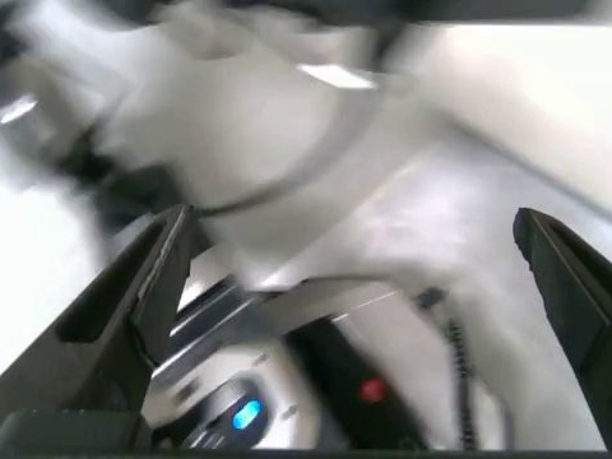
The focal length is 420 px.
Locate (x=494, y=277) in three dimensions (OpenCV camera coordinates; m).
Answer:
(0.363, 0.092, 0.785)

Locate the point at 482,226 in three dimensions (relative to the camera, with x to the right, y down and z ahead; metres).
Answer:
(0.367, -0.007, 0.845)

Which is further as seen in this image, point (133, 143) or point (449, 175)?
point (449, 175)

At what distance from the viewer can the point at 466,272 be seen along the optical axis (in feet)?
2.669

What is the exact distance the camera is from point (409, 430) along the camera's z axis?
0.512 m

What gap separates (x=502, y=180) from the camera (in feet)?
2.865

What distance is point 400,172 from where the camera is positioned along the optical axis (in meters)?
0.968

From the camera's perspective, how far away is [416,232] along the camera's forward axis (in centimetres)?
90.3

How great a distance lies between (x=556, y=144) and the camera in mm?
656

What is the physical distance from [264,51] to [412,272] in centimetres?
51.1

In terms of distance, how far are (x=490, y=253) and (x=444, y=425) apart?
0.415 metres

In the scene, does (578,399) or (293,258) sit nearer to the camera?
(578,399)

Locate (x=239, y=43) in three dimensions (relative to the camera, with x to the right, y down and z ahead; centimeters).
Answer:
(-9.9, -27.7, 62.7)

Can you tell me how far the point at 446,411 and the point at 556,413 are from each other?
10.20 inches

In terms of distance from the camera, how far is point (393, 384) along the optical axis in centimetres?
55.0

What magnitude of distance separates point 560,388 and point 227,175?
663mm

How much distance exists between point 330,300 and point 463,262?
1.109 ft

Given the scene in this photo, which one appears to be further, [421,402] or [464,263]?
[464,263]

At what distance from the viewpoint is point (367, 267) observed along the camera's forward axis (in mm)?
915

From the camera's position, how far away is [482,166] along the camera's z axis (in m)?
0.911

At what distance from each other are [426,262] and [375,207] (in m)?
0.192
